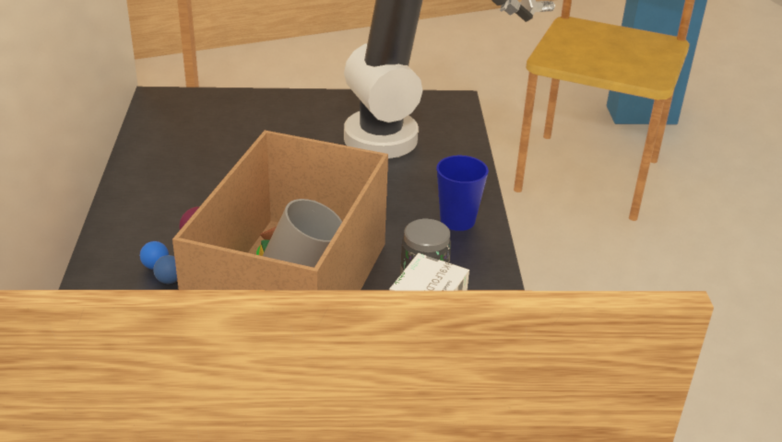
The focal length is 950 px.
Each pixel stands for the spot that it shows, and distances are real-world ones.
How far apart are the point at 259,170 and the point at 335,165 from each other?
11.8 centimetres

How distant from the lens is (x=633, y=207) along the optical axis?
117.52 inches

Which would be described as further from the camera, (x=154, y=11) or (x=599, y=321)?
(x=154, y=11)

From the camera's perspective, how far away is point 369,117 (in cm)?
171.8

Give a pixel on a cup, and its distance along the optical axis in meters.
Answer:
[460,194], 1.507 meters

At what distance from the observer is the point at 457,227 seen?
61.22 inches

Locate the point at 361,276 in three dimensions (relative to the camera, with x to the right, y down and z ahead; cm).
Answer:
(-4.3, 8.3, 141.9)

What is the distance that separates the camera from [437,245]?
133.9 cm

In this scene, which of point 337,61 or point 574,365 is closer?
point 574,365

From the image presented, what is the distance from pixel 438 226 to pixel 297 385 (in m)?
0.635

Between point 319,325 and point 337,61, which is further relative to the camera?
point 337,61

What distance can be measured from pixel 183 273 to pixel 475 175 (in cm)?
53.1

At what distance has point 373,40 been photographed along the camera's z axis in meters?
1.647

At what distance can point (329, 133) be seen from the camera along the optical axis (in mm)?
1800

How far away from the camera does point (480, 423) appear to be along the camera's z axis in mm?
800

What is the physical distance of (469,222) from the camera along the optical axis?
1554 mm

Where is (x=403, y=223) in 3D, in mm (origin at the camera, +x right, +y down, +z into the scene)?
(21, 4, 1572)

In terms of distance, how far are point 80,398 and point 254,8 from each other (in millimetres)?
3300
